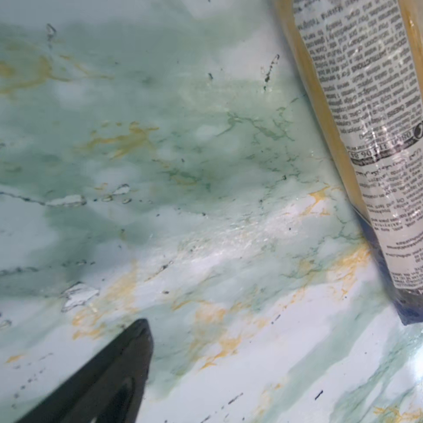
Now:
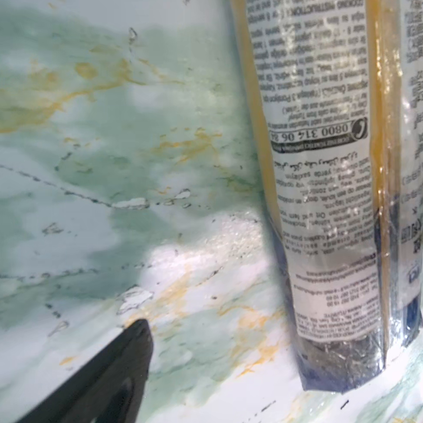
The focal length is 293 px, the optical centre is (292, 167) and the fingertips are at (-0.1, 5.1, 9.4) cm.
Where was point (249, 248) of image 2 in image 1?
[199, 241]
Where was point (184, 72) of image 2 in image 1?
[110, 67]
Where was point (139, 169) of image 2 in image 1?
[72, 166]
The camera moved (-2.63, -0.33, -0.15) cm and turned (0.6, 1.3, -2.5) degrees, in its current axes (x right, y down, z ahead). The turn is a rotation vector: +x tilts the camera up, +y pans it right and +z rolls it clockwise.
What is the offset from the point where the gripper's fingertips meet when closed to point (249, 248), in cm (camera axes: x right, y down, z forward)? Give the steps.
Same point in image 1: (199, 241)
Lens distortion: small
Corrected for the turn = (199, 241) rotated by (-0.6, -1.3, 2.5) degrees = (188, 241)
Parallax in x = 188 - 249 = -61 px
Pixels from centre = 188 - 292 = -104 px
Depth = (focal length * move right - pixels from centre * move ahead) / parallax = (293 * (-2.63) - (-104) * (-0.15)) / (-61) = (-770.59 - 15.6) / (-61) = -786.19 / (-61) = 12.9 cm
Right of the camera ≈ -1.9 cm
Down from the camera ≈ 3.4 cm
From the fingertips = (right, down, depth) - fingertips = (-1.9, 3.4, 12.9) - (-0.1, 5.1, 9.4) = (-1.8, -1.7, 3.5) cm
Between the fingers? no
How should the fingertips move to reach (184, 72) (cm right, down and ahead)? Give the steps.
Same point in image 1: (110, 67)
Lens distortion: small
Corrected for the turn = (110, 67) rotated by (-0.6, -1.3, 2.5) degrees = (106, 61)
Parallax in x = 106 - 184 = -78 px
Pixels from centre = 106 - 292 = -186 px
Depth = (focal length * move right - pixels from centre * move ahead) / parallax = (293 * (-2.63) - (-186) * (-0.15)) / (-78) = (-770.59 - 27.9) / (-78) = -798.49 / (-78) = 10.2 cm
Right of the camera ≈ -3.8 cm
Down from the camera ≈ -3.1 cm
From the fingertips = (right, down, depth) - fingertips = (-3.8, -3.1, 10.2) - (-0.1, 5.1, 9.4) = (-3.7, -8.2, 0.8) cm
Between the fingers? no
